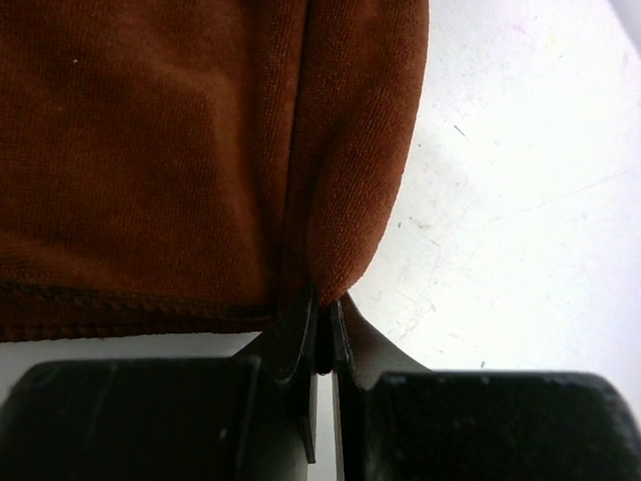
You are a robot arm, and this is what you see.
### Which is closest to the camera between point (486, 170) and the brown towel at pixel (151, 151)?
the brown towel at pixel (151, 151)

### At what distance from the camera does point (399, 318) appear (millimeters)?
206mm

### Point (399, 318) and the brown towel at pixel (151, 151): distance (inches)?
5.5in

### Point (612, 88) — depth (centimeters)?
30.3cm

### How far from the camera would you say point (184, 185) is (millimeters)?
141mm

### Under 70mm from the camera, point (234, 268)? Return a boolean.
false

